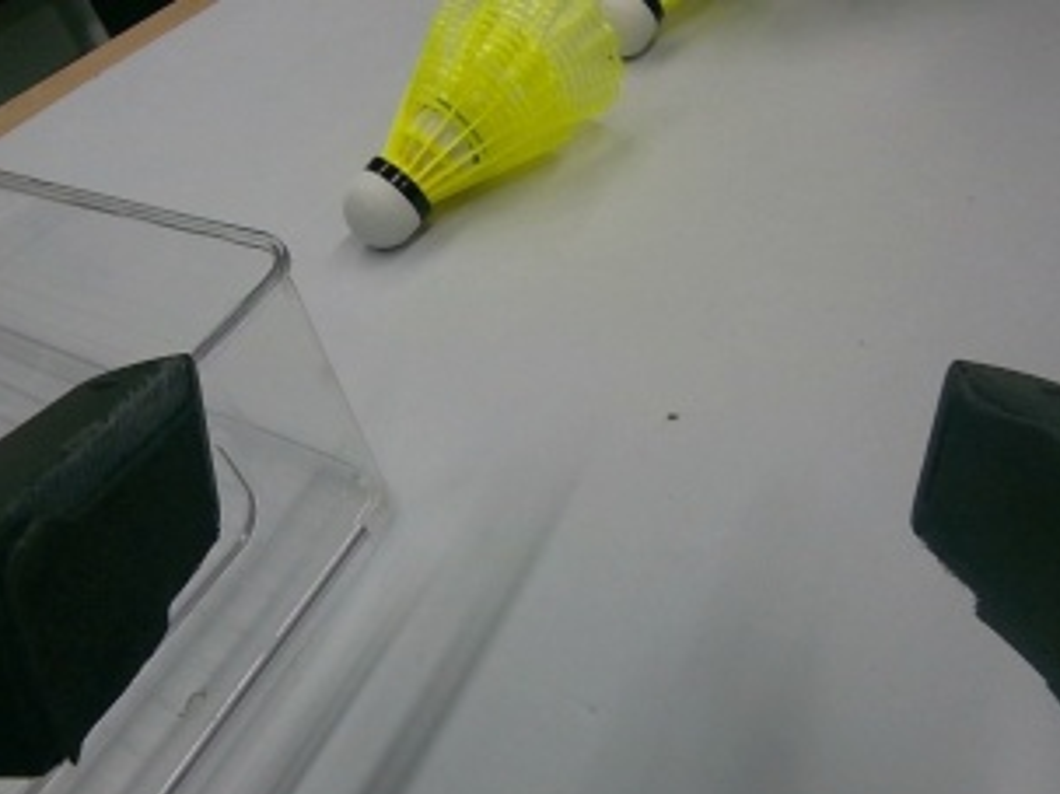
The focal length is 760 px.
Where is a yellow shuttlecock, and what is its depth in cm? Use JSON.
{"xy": [516, 78], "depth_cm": 25.6}
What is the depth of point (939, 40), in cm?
31.0
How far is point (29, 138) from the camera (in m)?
0.390
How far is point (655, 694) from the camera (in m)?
0.149
